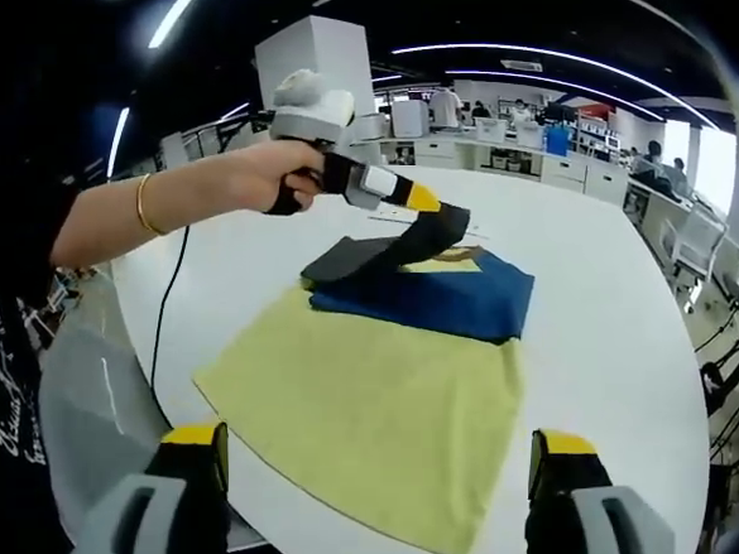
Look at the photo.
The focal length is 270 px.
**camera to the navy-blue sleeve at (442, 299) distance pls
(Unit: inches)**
13.6

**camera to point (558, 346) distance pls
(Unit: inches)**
9.9

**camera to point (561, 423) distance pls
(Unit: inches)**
7.0

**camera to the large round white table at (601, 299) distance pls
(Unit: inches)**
11.6

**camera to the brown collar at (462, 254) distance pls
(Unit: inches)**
16.8

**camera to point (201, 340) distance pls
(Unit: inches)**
13.9

